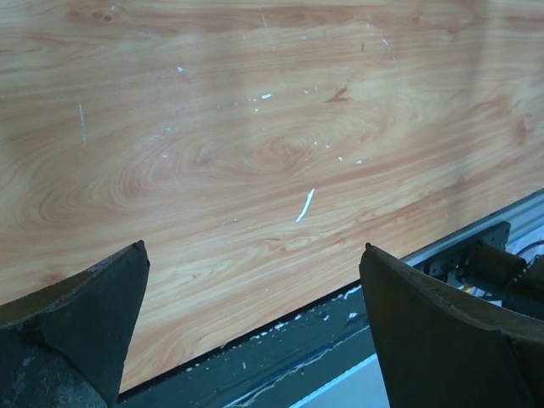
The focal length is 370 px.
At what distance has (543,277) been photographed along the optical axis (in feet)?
1.43

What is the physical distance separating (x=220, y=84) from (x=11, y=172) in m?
0.14

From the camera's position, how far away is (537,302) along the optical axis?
0.43m

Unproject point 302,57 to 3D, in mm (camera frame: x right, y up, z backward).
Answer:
(23, 115, -289)

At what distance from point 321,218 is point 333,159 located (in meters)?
0.06

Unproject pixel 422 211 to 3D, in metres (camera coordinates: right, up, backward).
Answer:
(0.181, -0.009, -0.448)

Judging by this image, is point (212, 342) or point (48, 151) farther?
point (212, 342)

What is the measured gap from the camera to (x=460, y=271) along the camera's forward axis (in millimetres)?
531

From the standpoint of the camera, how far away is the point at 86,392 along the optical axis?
9.2 centimetres

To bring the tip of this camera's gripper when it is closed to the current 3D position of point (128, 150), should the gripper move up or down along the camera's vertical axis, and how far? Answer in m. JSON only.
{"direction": "up", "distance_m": 0.054}

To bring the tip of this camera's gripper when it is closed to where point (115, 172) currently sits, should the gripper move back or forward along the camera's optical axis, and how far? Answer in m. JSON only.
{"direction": "forward", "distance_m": 0.087}

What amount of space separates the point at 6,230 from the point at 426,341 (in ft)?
0.75

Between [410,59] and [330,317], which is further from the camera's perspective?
[330,317]

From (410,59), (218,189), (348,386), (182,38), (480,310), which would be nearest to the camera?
(480,310)

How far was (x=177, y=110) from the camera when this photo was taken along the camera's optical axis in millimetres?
246

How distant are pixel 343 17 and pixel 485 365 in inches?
11.57

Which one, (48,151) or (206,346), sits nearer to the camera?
(48,151)

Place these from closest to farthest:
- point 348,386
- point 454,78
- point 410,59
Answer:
point 410,59
point 454,78
point 348,386

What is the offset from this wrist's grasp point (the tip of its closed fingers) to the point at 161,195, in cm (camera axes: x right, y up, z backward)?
(-7.1, 2.5, -10.9)

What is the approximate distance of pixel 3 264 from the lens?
0.21 metres

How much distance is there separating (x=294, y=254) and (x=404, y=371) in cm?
24.4

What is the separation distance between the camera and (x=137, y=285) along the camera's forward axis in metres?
0.13

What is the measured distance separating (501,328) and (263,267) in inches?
10.47

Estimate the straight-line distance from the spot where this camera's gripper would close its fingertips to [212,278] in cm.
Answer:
16.7

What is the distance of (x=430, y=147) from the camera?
41.8 cm

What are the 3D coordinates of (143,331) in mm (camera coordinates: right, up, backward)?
(-101, -100, -282)

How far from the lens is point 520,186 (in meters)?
0.58
